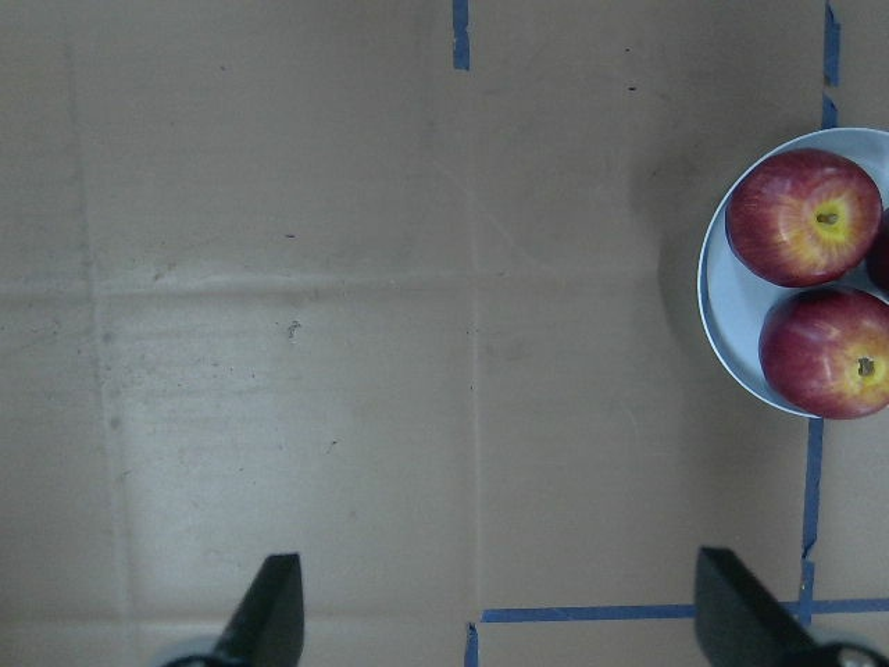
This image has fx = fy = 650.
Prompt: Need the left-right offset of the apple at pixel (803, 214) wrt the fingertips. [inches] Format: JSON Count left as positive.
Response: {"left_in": -7.1}

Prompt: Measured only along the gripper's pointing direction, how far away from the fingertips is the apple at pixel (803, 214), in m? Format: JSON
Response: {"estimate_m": 0.201}

